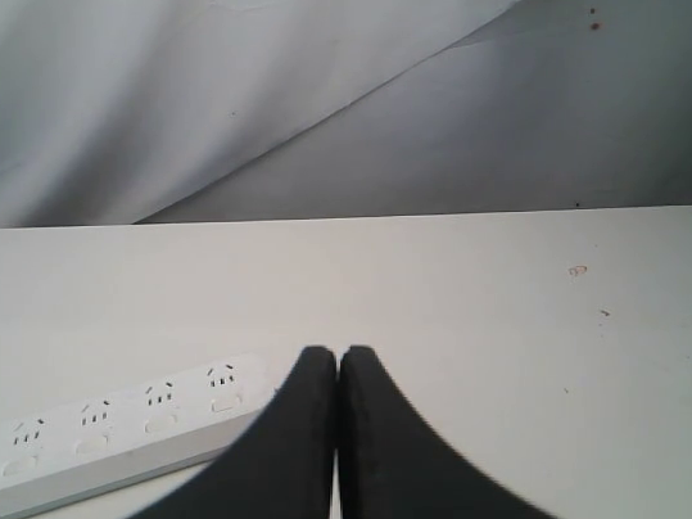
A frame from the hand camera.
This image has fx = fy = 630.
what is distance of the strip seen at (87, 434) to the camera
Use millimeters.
~403 millimeters
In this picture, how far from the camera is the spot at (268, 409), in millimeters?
~89 millimeters
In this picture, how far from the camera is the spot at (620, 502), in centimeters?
~33.8 centimeters
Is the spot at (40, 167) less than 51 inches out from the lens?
yes
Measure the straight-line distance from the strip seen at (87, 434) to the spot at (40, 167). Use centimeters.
~74.3 centimeters
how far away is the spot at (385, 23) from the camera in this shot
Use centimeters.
~85.3 centimeters
